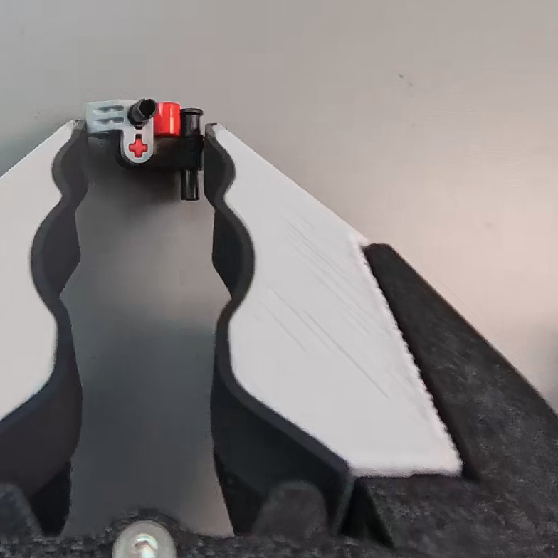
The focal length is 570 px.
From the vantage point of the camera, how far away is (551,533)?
7.0 centimetres

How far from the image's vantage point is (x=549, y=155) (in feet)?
0.618

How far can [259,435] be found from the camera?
75 millimetres

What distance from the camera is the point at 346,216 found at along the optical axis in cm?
16.7

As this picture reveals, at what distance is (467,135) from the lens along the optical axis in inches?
7.09

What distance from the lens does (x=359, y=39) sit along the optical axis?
6.70 inches

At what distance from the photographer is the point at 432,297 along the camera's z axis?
0.094 meters
